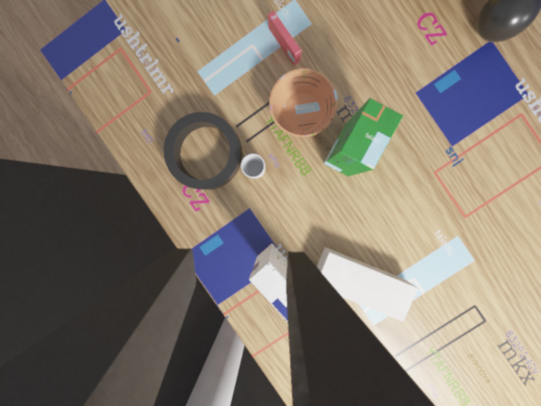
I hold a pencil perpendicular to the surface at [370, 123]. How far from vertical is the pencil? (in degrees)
0 deg.
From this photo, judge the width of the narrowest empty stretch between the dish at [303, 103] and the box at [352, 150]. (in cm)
1.9 centimeters.
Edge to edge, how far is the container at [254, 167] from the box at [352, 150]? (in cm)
8.0 centimeters.
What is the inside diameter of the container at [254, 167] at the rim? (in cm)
2.8 centimeters.
